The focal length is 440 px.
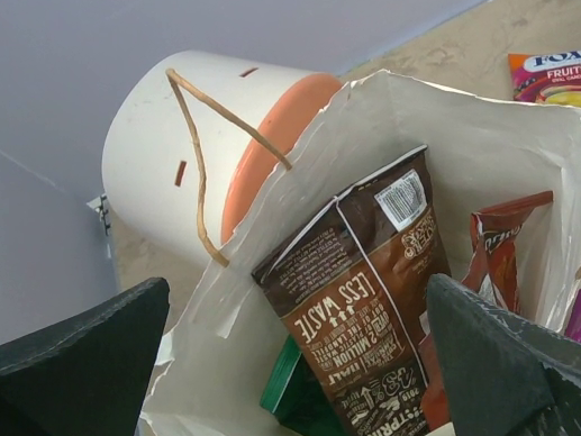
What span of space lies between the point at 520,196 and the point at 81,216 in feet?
2.140

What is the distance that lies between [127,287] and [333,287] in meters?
0.431

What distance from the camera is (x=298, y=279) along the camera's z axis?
1.011 ft

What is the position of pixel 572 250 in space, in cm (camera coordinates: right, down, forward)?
(15.5, 1.8, 22.8)

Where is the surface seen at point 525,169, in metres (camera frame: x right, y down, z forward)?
(0.158, -0.033, 0.282)

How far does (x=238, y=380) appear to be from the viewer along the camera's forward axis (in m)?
0.317

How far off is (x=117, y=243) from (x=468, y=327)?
663mm

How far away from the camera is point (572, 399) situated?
63 mm

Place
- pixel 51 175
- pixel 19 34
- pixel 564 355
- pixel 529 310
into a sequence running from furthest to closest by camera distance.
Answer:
pixel 51 175, pixel 19 34, pixel 529 310, pixel 564 355

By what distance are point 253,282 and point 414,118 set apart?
16.2 cm

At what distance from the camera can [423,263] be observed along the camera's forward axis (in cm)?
34.5

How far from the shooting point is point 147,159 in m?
0.402

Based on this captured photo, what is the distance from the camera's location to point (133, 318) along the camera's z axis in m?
0.124

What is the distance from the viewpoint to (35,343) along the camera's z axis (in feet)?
0.306

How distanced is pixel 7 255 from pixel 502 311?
58.0 centimetres

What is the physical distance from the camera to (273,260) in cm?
29.5

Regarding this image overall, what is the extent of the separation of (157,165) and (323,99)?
0.160 metres

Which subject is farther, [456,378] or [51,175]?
[51,175]

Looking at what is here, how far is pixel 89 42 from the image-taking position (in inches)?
21.49

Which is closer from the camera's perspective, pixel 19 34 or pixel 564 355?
pixel 564 355

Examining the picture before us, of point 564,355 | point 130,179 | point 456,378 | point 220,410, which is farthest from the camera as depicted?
point 130,179

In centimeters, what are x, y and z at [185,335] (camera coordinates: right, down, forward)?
(-6.2, 7.0, 26.6)

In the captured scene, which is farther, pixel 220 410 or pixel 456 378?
pixel 220 410
